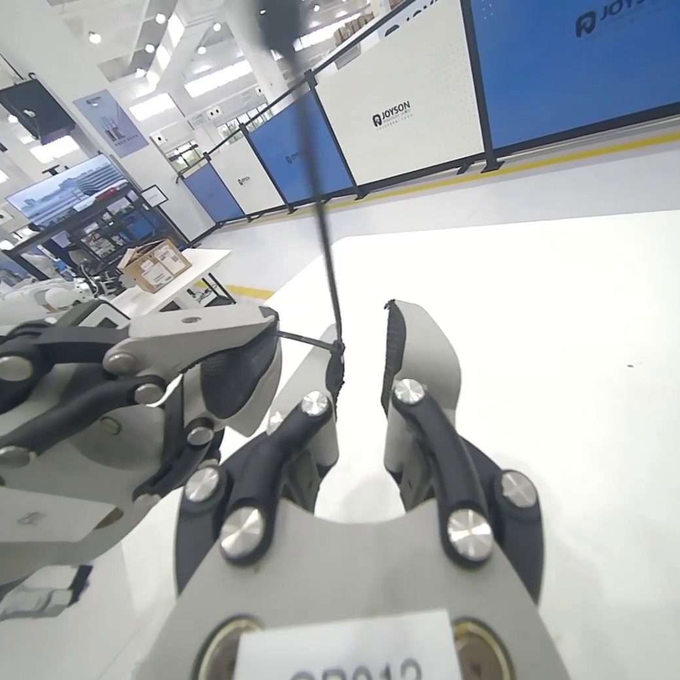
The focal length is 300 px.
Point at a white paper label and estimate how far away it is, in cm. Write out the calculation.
Pixel: (406, 653)
Endpoints: (238, 651), (455, 651)
Apparent size = 455 − 238 = 217 px
Physical size ≈ 3.3 cm
Depth = focal length × physical size ÷ apparent size = 300 × 3.3 ÷ 217 = 4.6 cm
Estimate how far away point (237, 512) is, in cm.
6.1
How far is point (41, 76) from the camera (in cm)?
272.2
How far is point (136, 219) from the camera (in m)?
3.30
